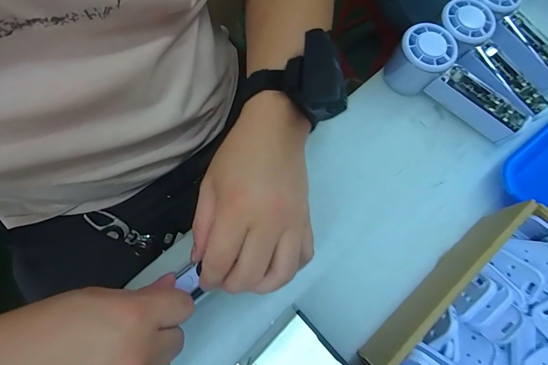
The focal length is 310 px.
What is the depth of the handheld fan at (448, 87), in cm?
33.9
